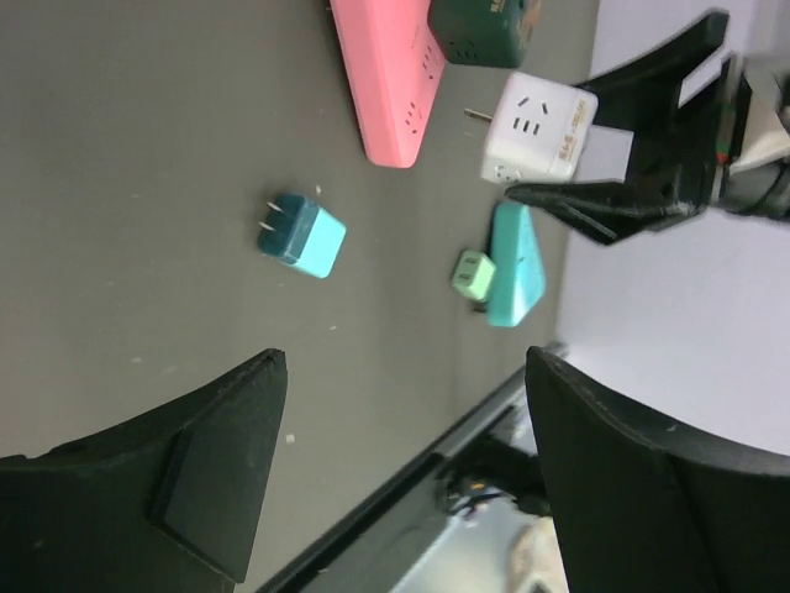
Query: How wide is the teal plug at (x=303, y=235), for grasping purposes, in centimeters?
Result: I'd put it at 5.0 centimeters.
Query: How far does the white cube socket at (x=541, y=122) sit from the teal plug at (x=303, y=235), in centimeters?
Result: About 16.0 centimeters apart.
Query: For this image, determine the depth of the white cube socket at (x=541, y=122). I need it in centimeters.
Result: 29.0 centimeters from the camera.
